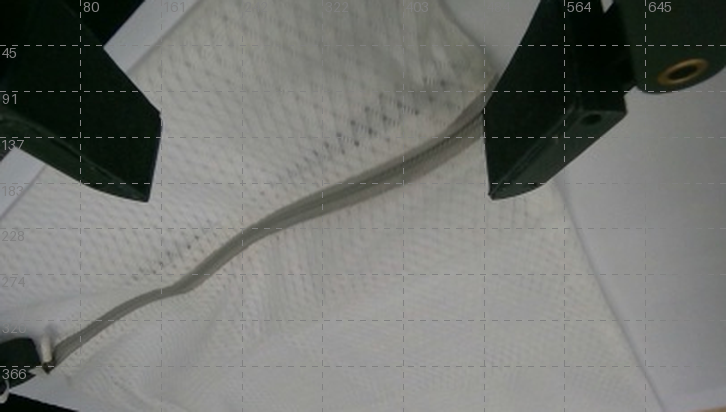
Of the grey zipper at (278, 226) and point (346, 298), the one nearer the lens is the grey zipper at (278, 226).
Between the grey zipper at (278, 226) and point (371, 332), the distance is 0.116 meters.
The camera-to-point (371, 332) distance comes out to 0.271 meters.
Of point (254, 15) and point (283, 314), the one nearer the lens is point (254, 15).
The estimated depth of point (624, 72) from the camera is 0.062 meters.
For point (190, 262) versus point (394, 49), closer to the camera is point (394, 49).
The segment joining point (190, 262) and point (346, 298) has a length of 0.094 meters.
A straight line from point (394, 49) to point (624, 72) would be 0.093 meters long.
